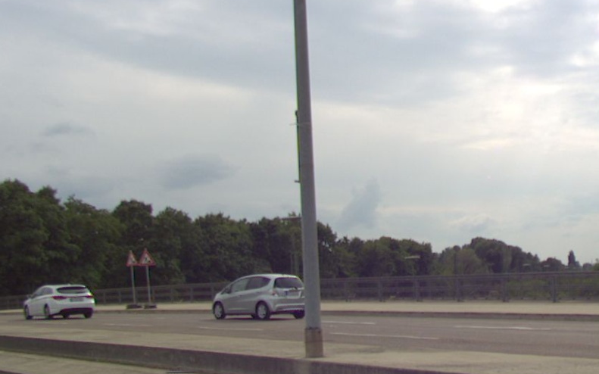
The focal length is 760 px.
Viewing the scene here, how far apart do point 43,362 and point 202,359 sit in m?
4.45

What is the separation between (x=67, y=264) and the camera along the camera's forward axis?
77945mm

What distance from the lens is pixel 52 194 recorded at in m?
79.9

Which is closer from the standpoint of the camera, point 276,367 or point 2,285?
point 276,367

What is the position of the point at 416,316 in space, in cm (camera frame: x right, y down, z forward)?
(383, 410, 2439)

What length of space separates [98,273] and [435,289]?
5936 centimetres

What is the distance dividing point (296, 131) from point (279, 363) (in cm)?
275

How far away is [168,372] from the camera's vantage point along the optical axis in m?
10.9

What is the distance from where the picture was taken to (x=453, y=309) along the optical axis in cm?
2559

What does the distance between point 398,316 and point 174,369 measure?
14856 mm

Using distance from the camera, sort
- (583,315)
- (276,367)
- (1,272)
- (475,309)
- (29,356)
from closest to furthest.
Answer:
(276,367)
(29,356)
(583,315)
(475,309)
(1,272)

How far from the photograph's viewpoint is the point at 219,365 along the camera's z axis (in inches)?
403

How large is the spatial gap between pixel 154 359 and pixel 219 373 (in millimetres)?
1780

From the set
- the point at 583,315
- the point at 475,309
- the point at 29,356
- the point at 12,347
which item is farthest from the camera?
the point at 475,309

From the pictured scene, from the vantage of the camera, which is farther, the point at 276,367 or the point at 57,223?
the point at 57,223

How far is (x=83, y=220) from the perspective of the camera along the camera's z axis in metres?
82.4

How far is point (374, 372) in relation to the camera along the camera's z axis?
7914 millimetres

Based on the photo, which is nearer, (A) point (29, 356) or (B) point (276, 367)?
(B) point (276, 367)

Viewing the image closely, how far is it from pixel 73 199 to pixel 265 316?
64209mm

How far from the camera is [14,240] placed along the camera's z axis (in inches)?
3047

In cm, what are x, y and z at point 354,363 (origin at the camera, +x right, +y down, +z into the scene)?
(61, 192, 836)

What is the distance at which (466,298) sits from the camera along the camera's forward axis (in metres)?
28.4

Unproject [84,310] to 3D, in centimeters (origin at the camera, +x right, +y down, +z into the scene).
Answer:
(-873, 507, 3315)
